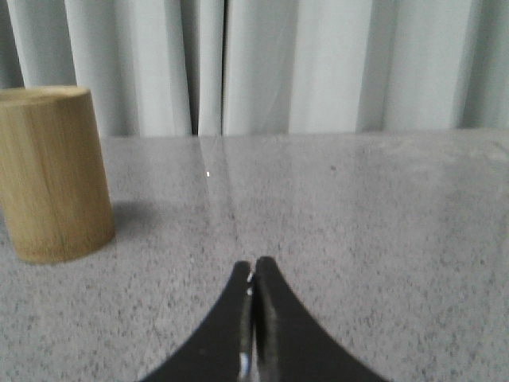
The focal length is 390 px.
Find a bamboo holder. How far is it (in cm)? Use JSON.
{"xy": [55, 174], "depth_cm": 28.4}
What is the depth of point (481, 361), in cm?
21.3
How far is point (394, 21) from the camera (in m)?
0.65
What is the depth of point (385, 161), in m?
0.53
